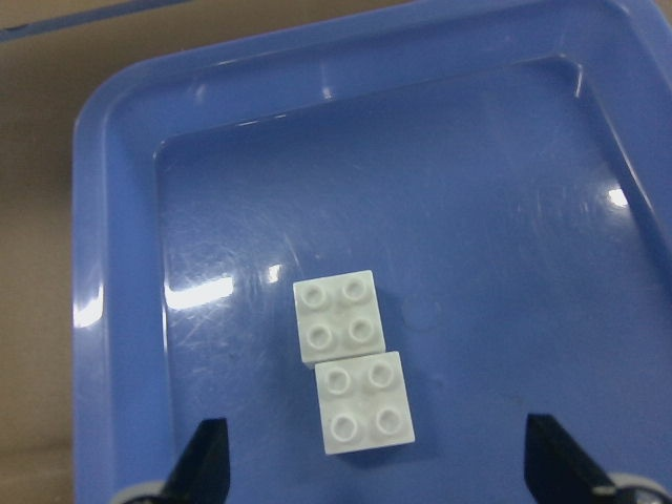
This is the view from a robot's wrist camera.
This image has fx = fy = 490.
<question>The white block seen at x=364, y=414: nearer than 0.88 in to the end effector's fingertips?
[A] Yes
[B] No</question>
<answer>B</answer>
